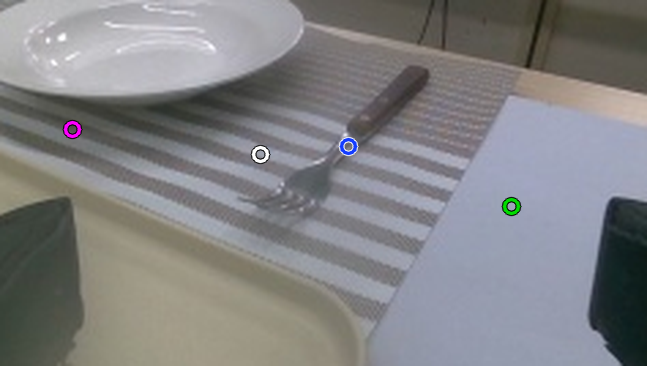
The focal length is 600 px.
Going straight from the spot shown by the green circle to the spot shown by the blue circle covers 91 mm.
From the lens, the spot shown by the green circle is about 291 mm away.
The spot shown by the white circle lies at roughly 319 mm from the camera.
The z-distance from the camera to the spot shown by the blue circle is 328 mm.
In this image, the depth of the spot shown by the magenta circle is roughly 332 mm.
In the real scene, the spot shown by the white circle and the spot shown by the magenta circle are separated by 112 mm, point to point.
